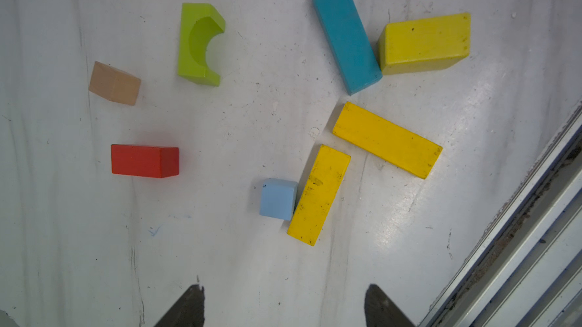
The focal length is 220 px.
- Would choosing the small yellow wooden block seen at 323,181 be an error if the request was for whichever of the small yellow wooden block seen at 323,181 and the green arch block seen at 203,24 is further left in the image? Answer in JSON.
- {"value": "yes"}
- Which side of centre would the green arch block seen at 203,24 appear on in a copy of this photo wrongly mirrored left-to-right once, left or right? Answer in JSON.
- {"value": "right"}
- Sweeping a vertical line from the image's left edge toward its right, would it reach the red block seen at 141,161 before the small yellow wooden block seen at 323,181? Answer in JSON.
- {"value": "yes"}
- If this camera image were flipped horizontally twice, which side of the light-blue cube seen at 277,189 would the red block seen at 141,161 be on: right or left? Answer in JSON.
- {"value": "left"}
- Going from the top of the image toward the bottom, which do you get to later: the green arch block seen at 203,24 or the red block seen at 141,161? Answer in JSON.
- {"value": "the red block"}
